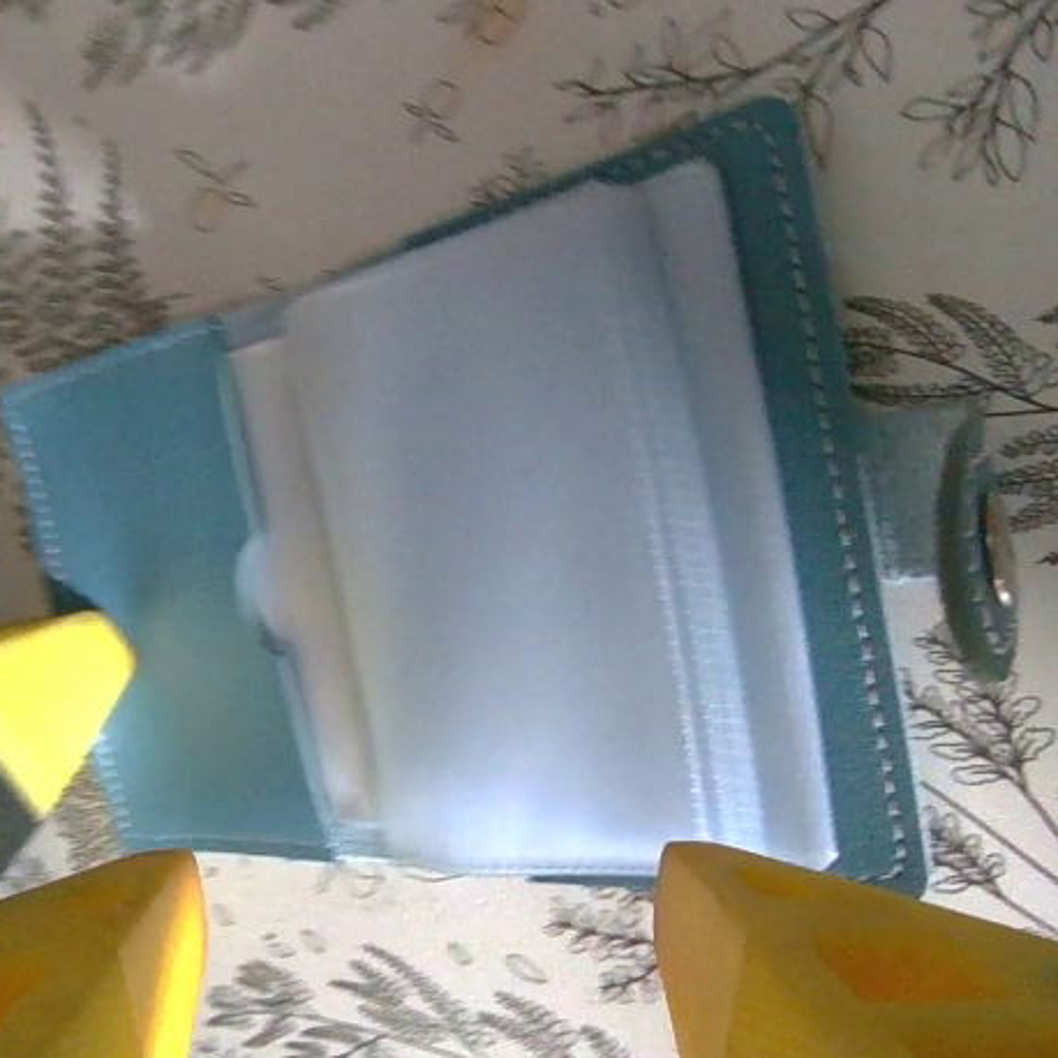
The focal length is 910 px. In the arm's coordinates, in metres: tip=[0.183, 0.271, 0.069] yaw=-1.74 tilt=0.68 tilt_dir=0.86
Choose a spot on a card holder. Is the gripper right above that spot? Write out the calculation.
Card holder: at (472, 541)
Where the gripper would land: (608, 764)
Gap right in the image: about -0.021 m
Gap up in the image: about 0.032 m
Image right, in the arm's axes = (cos(yaw), sin(yaw)) = (cos(-1.74), sin(-1.74)) = (-0.168, -0.986)
Image up, in the arm's axes = (-sin(yaw), cos(yaw)) = (0.986, -0.168)
Move = gap right * image right + gap up * image up = -0.021 * (-0.168, -0.986) + 0.032 * (0.986, -0.168) = (0.035, 0.015) m
New position = tip + move = (0.183, 0.271) + (0.035, 0.015) = (0.218, 0.286) m
Distance to move = sqrt(0.035^2 + 0.015^2) = 0.038 m
Lined up (within 0.02 m)? 0.038 >= 0.02, so no
